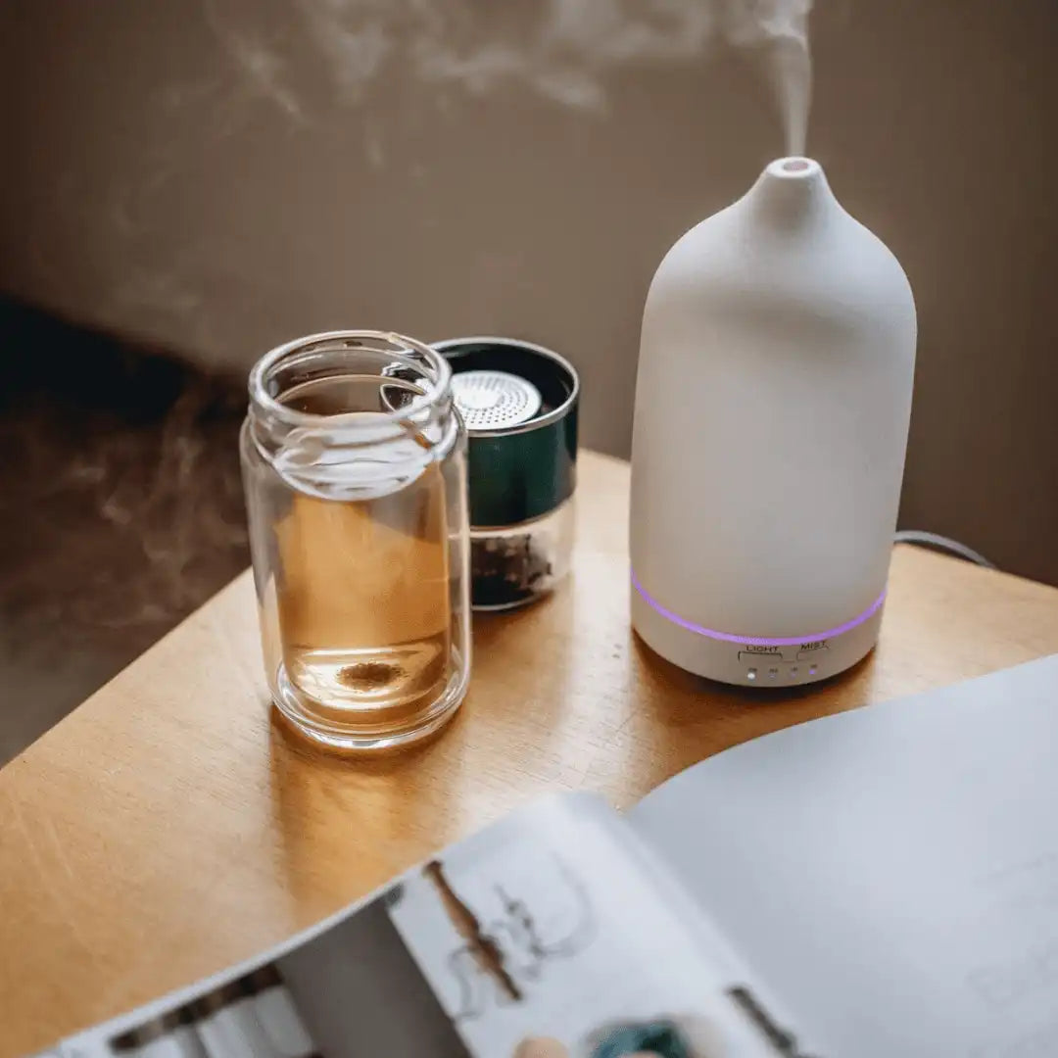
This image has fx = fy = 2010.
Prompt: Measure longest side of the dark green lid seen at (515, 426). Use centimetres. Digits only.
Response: 6.5

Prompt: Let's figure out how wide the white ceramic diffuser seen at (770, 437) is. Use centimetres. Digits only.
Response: 8.6

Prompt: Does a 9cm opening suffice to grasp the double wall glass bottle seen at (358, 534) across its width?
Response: Yep.

